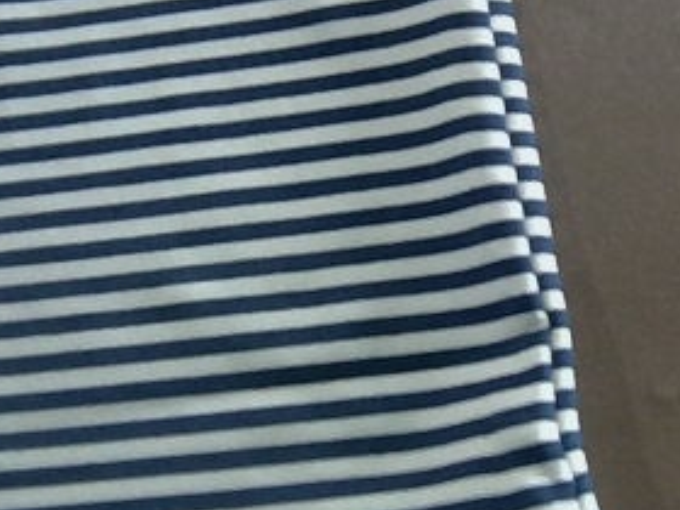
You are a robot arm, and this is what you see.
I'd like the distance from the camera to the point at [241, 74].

20.2 centimetres.

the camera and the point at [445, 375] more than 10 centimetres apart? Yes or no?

Yes.

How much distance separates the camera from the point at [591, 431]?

17.4 centimetres.

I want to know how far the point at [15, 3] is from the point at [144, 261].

5.8 centimetres.

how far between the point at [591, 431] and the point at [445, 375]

2.5 centimetres.

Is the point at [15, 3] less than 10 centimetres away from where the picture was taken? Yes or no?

No.

